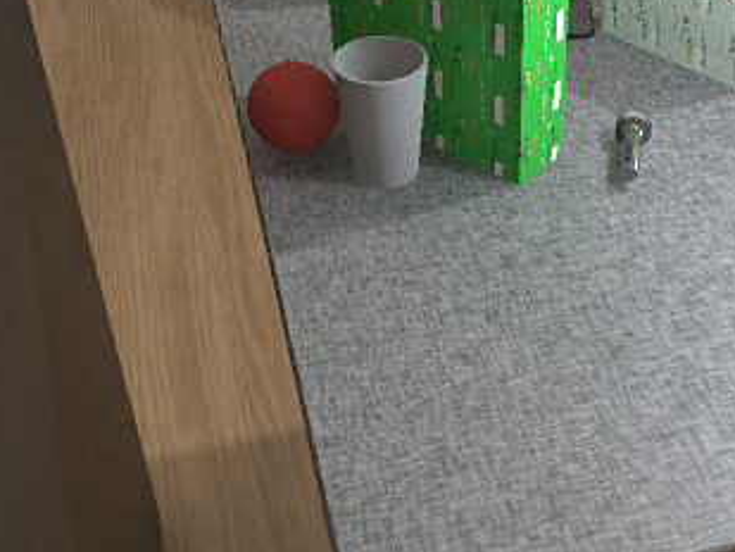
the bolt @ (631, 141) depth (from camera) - 95.5 cm
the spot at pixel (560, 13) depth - 89.1 cm
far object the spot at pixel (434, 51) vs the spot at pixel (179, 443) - the spot at pixel (179, 443)
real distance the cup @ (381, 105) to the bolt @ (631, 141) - 21.1 cm
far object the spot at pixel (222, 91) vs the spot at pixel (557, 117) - the spot at pixel (222, 91)
